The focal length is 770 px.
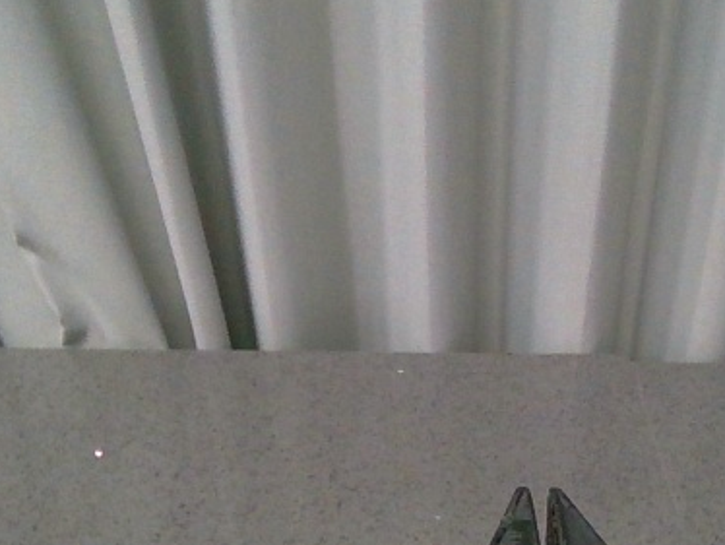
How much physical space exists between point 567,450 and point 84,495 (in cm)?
33.5

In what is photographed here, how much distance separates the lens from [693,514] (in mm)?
468

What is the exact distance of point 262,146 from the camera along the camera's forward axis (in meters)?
0.620

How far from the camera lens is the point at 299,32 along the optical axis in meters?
0.602

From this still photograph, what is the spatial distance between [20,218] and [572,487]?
1.579ft

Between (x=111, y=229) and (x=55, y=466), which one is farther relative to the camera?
(x=111, y=229)

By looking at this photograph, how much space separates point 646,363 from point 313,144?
33.5 centimetres

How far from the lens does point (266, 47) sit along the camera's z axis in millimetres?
592

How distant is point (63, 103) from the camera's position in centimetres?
61.6

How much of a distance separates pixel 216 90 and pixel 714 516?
1.550 feet

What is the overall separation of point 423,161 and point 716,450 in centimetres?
30.8

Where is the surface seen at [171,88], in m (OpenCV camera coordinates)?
(-0.142, -0.138, 0.617)

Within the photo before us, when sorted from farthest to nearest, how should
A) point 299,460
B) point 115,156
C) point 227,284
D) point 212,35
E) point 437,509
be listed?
1. point 227,284
2. point 115,156
3. point 212,35
4. point 299,460
5. point 437,509

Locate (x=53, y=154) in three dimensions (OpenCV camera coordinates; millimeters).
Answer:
(-234, -89, 629)

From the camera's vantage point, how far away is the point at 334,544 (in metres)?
0.474

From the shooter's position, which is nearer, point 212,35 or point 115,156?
point 212,35

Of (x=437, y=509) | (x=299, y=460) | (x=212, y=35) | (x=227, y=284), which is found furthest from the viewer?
(x=227, y=284)

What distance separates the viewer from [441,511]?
492mm

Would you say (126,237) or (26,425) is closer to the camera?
(26,425)

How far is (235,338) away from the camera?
0.738 m

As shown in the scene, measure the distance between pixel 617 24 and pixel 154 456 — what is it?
45.2cm

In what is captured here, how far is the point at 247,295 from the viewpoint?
0.714m

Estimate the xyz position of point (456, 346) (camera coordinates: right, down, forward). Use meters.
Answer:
(0.087, 0.068, 0.703)
